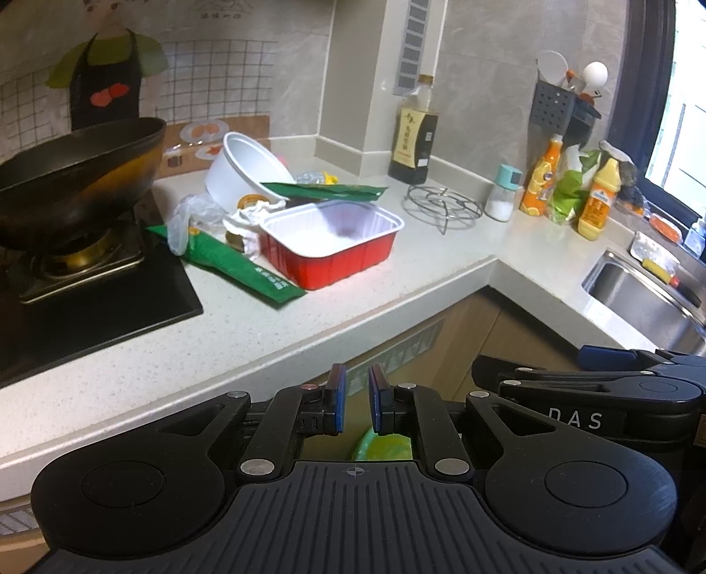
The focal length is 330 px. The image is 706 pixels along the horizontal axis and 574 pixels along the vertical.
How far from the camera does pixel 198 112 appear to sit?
1.945ft

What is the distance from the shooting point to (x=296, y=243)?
1.446ft

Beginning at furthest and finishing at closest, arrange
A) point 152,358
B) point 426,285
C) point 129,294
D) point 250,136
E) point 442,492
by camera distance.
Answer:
point 250,136 → point 426,285 → point 129,294 → point 152,358 → point 442,492

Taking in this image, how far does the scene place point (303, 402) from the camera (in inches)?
3.80

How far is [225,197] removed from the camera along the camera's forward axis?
0.414 m

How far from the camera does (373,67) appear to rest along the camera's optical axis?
602 mm

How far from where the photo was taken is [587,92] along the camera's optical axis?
1.488ft

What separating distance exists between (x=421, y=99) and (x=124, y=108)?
0.645 m

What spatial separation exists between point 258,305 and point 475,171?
615 millimetres

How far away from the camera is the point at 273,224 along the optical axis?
396 mm

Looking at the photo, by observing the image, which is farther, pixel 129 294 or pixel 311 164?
pixel 311 164

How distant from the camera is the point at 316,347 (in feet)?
1.019

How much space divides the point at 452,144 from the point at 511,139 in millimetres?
159

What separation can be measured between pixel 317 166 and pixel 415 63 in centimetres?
35.4

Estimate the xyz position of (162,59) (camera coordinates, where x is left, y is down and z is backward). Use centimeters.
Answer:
(39.2, -47.3, -46.4)

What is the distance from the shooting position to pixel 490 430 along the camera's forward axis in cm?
7.1

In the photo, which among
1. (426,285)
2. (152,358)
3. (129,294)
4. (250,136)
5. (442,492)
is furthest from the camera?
(250,136)

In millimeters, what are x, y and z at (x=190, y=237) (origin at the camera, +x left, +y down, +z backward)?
(204, -66, -373)

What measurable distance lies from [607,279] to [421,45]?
27.35 inches

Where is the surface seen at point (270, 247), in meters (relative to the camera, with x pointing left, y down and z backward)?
(0.100, -0.051, -0.385)

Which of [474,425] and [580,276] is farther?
[580,276]

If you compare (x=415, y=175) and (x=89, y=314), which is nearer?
(x=89, y=314)

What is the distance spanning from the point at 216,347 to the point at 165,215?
0.324m
